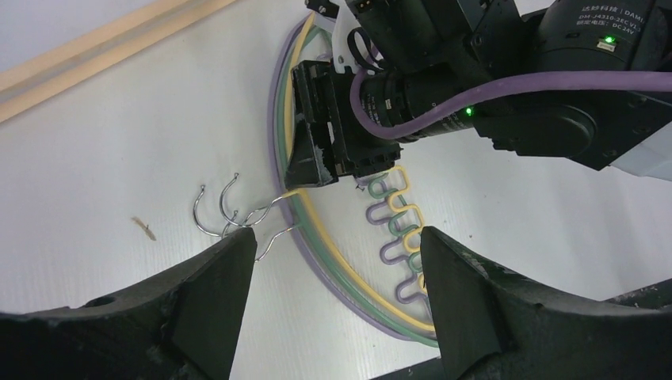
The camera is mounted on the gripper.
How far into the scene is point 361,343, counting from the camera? Close to 371mm.
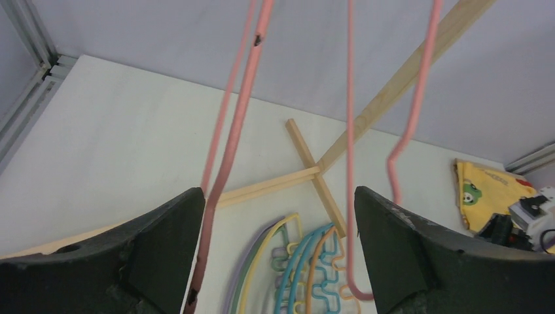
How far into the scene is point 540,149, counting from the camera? Close to 749mm.
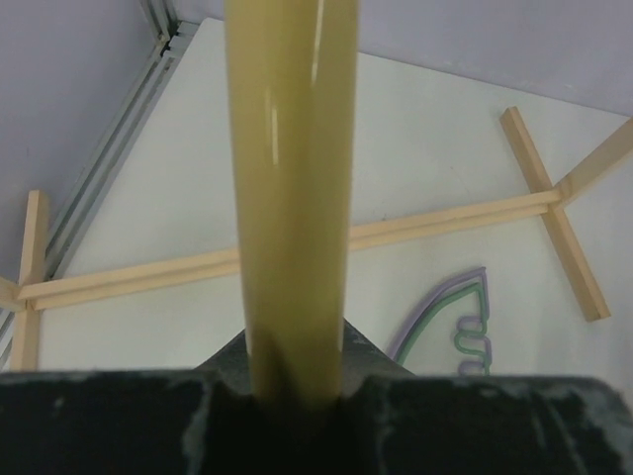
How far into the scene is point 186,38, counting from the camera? Close to 628mm.
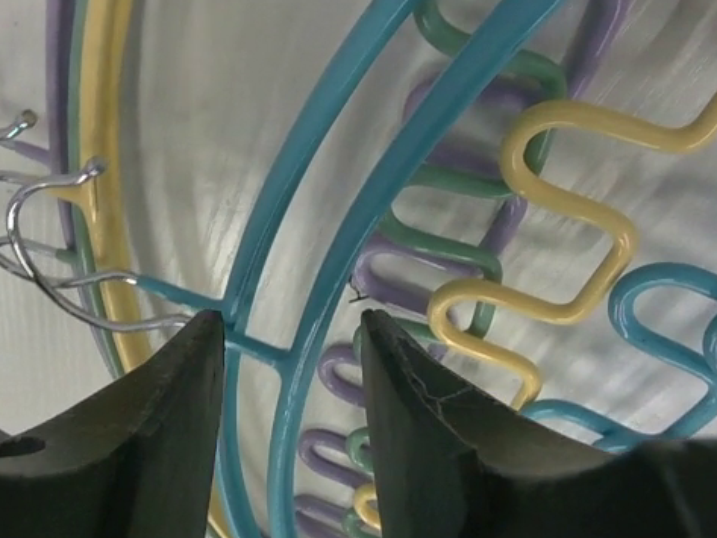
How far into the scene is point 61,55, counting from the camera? Close to 161mm.
